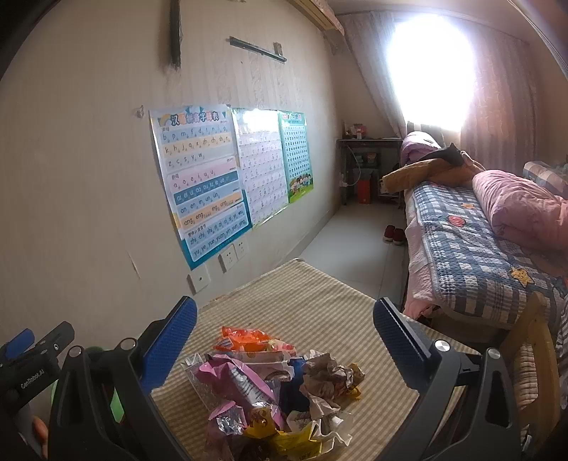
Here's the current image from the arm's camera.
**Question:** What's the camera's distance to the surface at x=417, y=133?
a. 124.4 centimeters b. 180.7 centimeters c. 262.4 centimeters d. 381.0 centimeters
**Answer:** b

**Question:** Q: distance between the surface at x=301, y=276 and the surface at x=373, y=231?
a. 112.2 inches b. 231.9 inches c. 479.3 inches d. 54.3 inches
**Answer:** d

